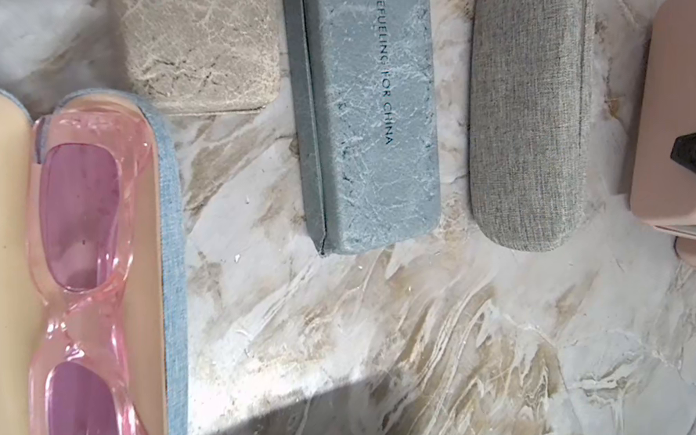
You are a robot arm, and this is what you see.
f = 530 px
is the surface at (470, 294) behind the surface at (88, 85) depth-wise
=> yep
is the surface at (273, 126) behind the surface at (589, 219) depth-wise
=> nope
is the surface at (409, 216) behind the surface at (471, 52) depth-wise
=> nope
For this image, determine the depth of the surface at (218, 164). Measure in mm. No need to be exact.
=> 240mm
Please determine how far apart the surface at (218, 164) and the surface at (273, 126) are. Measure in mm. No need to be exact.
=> 33mm
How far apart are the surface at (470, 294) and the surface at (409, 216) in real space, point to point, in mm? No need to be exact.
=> 106mm
